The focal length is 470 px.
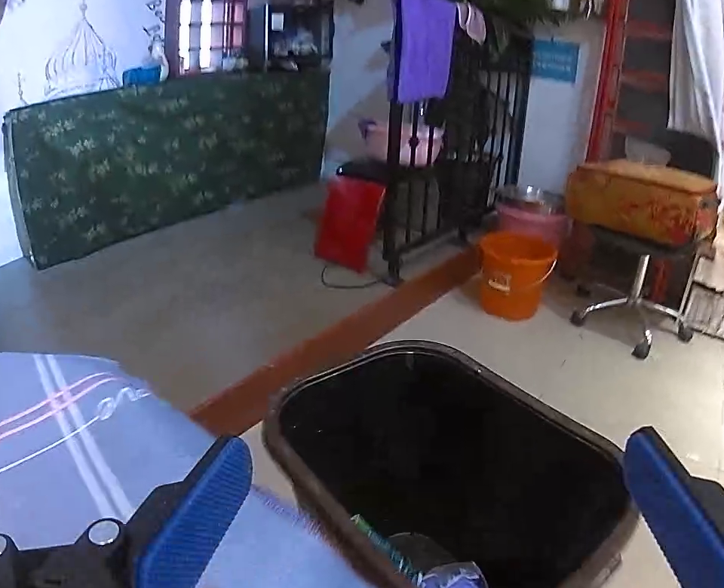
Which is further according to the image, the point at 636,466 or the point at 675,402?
the point at 675,402

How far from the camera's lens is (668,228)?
1.215 metres

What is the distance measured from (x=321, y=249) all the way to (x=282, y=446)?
1544 millimetres

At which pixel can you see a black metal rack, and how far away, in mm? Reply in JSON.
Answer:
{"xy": [460, 159], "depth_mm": 1921}

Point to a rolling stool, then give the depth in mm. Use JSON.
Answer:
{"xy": [641, 280], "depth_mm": 1546}

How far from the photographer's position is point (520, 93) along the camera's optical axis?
2037mm

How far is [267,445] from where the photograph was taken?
1.127 ft

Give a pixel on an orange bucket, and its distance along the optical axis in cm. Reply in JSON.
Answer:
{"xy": [513, 276], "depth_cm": 160.0}

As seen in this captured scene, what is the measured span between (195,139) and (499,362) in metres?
1.867

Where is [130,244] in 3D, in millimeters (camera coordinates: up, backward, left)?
(242, -2076, 1153)

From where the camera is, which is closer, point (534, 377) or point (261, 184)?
point (534, 377)

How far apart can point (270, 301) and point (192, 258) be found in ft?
1.897

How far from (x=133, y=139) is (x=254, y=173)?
786mm

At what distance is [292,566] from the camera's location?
0.197 meters

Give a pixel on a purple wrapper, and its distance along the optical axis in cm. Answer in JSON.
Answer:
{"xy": [460, 585], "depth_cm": 45.0}

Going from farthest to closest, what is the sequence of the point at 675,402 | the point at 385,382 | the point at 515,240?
the point at 515,240, the point at 675,402, the point at 385,382

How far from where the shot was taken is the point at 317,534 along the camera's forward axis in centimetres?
22.5

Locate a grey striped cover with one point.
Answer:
[23,438]

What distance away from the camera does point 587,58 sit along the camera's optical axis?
5.817 ft

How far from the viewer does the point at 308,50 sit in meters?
2.709

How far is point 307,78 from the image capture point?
8.742ft

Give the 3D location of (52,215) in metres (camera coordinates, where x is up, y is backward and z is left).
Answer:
(0.362, -1.797, 1.471)
